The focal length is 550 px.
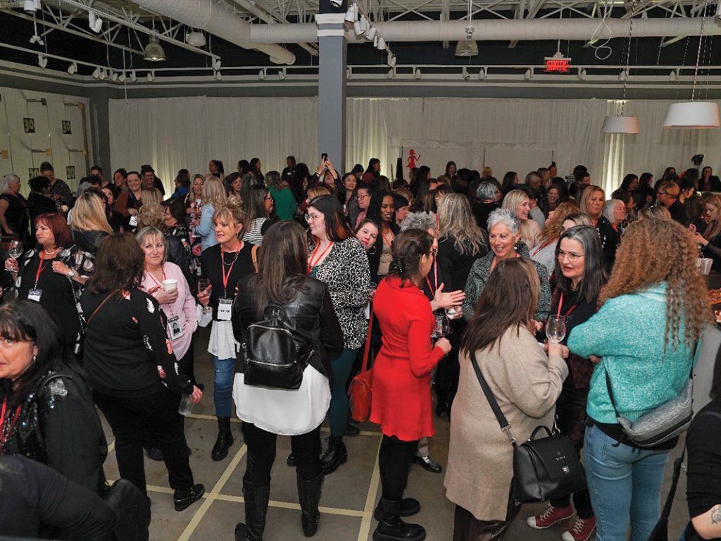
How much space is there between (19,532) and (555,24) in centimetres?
948

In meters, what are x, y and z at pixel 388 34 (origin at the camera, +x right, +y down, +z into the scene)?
(0.47, -3.97, 9.27)

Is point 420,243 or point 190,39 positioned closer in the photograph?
point 420,243

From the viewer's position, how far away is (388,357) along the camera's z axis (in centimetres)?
268

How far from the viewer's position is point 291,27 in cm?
955

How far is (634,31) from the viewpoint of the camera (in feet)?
28.2

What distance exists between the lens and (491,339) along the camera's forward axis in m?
2.11

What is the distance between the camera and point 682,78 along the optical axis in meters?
11.6

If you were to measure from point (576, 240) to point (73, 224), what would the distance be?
11.3 feet

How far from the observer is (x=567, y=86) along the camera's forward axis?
1212 centimetres

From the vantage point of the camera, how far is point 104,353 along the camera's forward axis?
262cm

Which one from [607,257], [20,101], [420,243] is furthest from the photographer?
[20,101]

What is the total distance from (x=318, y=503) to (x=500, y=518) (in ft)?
3.86

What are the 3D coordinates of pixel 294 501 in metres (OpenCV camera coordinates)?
(-0.38, 1.34, 3.19)

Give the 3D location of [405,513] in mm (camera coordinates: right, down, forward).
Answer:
(249, 1356, 3078)

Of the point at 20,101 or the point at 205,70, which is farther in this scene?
the point at 205,70

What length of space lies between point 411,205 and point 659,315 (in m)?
4.29

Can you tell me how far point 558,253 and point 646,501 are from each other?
1.20 metres

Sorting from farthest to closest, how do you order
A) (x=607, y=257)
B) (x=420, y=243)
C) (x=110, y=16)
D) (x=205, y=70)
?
1. (x=205, y=70)
2. (x=110, y=16)
3. (x=607, y=257)
4. (x=420, y=243)

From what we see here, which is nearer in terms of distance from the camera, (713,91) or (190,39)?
(190,39)

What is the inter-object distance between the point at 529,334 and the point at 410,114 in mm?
11352

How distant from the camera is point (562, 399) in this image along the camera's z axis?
2750mm

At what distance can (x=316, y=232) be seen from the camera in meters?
3.18
